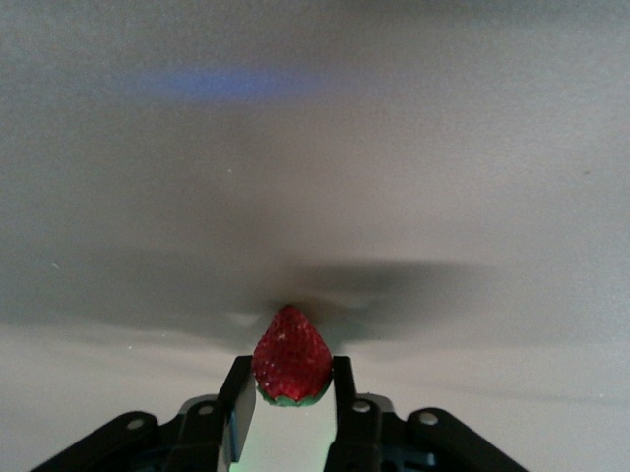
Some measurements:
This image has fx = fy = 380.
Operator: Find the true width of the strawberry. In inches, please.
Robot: 1.2 inches
